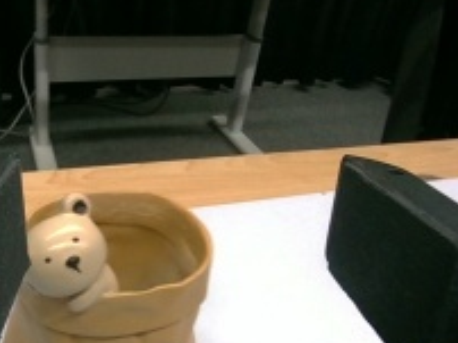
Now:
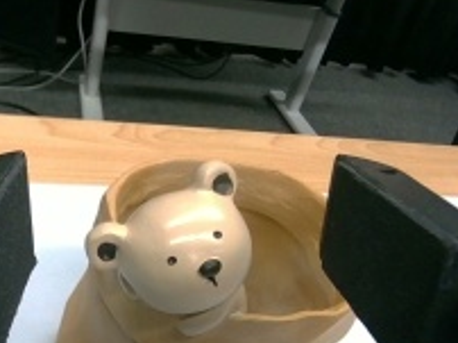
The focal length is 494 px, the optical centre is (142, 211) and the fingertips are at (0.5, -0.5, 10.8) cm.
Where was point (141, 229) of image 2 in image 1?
[29, 245]
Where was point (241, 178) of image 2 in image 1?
[122, 201]
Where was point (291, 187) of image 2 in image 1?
[161, 204]
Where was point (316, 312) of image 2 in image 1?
[167, 285]
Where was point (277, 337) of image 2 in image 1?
[142, 306]
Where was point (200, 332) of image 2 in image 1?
[83, 308]
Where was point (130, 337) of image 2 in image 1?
[42, 323]
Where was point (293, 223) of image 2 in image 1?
[166, 229]
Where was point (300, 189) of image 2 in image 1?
[168, 204]
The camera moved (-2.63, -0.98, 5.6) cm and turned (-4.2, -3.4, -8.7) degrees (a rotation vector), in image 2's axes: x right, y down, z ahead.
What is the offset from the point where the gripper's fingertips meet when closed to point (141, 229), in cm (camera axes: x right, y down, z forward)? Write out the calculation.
Same point in image 1: (29, 245)
Lens distortion: small
With the camera's turn undone = (29, 245) rotated by (4.2, 3.4, 8.7) degrees = (58, 194)
Parallax in x = 58 − 141 = -83 px
Pixels from centre = 58 − 142 = -84 px
Depth = (focal length × move right − pixels from centre × move ahead) ÷ parallax = (494 × (-2.63) − (-84) × 5.6) ÷ (-83) = (-1299.22 − (-470.4)) ÷ (-83) = -828.82 ÷ (-83) = 10.0 cm
Right of the camera = (x − centre x) × depth ÷ focal length = (141 − 142) × 10.0 ÷ 494 = 0.0 cm
Down from the camera = (y − centre y) × depth ÷ focal length = (229 − 211) × 10.0 ÷ 494 = 0.4 cm
Offset = (right, down, depth) − fingertips = (0.0, 0.4, 10.0) − (0.5, -0.5, 10.8) = (-0.5, 0.9, -0.8) cm
Between the fingers? yes
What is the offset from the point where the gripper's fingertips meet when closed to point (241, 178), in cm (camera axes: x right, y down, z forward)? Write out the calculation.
Same point in image 1: (122, 201)
Lens distortion: small
With the camera's turn undone = (122, 201) rotated by (4.2, 3.4, 8.7) degrees = (156, 164)
Parallax in x = 156 − 241 = -85 px
Pixels from centre = 156 − 142 = 14 px
Depth = (focal length × move right − pixels from centre × move ahead) ÷ parallax = (494 × (-2.63) − 14 × 5.6) ÷ (-85) = (-1299.22 − 78.4) ÷ (-85) = -1377.62 ÷ (-85) = 16.2 cm
Right of the camera = (x − centre x) × depth ÷ focal length = (241 − 142) × 16.2 ÷ 494 = 3.2 cm
Down from the camera = (y − centre y) × depth ÷ focal length = (178 − 211) × 16.2 ÷ 494 = -1.1 cm
Offset = (right, down, depth) − fingertips = (3.2, -1.1, 16.2) − (0.5, -0.5, 10.8) = (2.7, -0.6, 5.4) cm
Between the fingers? no
